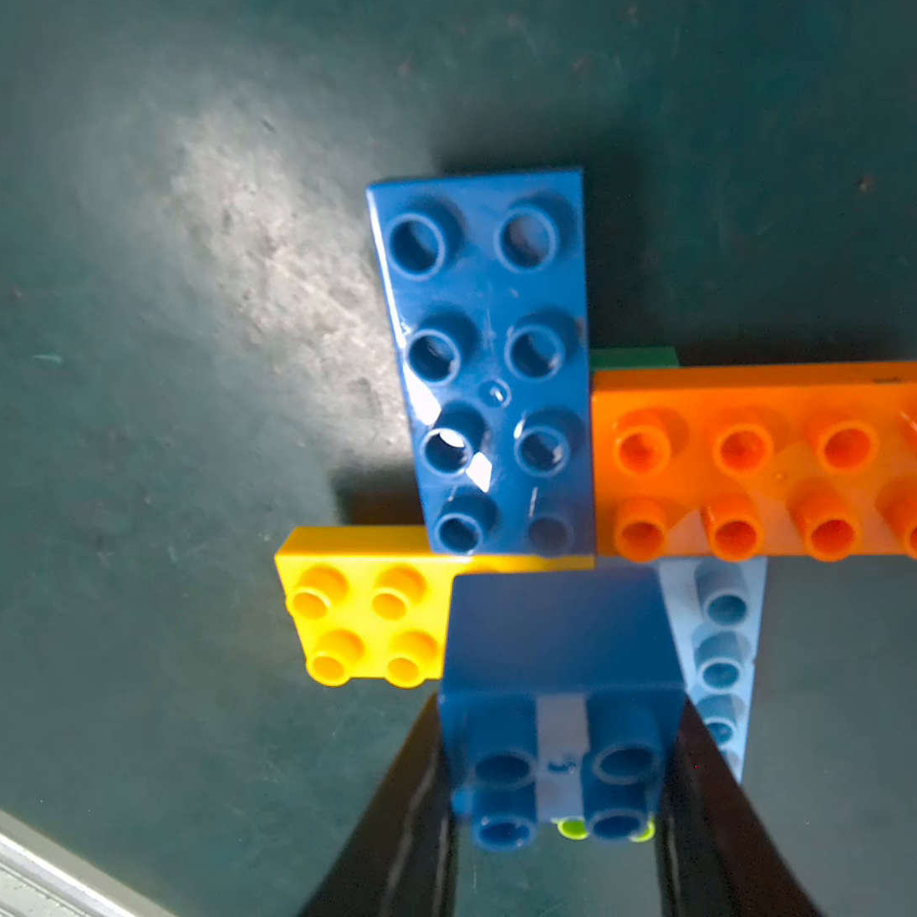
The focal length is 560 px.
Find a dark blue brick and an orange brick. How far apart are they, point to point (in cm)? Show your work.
Dark blue brick: pixel (486, 359), depth ≈ 9.4 cm
Orange brick: pixel (791, 463), depth ≈ 9.9 cm
Difference in the image plane ≈ 5.6 cm
Depth difference = 9.9 − 9.4 = 0.5 cm
Total distance = √(difference in the image plane² + depth difference²) = √(5.6² + 0.5²) = 5.6 cm
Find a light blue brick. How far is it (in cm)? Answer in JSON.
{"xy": [724, 643], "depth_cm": 11.5}
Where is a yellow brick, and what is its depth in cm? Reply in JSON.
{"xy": [360, 605], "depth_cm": 12.0}
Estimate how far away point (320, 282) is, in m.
0.116
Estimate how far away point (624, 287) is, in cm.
11.1
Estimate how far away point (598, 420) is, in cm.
9.8
